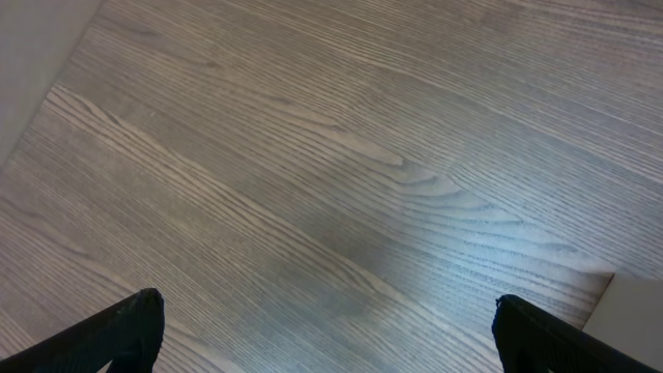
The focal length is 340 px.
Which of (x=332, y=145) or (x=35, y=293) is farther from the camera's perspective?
(x=35, y=293)

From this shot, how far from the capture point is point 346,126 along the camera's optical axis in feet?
1.249

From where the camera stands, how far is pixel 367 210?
1.192 ft

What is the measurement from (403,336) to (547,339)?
0.291 metres

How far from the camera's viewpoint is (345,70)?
39.1 centimetres

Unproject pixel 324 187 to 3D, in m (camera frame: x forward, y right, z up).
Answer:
(0.375, -0.009, 0.001)

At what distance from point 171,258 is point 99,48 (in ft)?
1.023

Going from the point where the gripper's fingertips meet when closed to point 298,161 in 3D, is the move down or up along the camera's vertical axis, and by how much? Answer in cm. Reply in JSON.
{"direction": "up", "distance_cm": 6.4}

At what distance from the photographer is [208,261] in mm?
386

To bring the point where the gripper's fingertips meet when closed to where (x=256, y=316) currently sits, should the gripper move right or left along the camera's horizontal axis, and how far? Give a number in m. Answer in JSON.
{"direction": "left", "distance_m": 0.083}

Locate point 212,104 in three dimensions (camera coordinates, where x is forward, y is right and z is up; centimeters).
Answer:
(41.5, -14.8, 10.4)

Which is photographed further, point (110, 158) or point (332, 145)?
point (110, 158)

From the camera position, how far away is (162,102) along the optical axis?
0.429 metres

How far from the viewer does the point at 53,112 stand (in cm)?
45.6

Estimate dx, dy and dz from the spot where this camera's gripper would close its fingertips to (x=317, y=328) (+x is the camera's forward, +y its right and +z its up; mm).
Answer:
(259, -15, -115)

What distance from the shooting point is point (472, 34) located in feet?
1.213

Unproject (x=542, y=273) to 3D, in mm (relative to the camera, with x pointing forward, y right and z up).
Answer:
(324, 204, -83)

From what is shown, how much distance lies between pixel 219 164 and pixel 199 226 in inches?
3.02

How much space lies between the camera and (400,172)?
36.3 centimetres

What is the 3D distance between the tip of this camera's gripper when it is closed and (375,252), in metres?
0.266

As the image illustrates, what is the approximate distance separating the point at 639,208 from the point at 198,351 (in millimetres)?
475

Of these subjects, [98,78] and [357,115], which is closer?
[357,115]

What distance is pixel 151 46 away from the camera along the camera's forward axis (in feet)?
1.459

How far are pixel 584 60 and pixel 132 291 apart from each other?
0.564 m

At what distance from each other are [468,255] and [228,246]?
0.261 meters
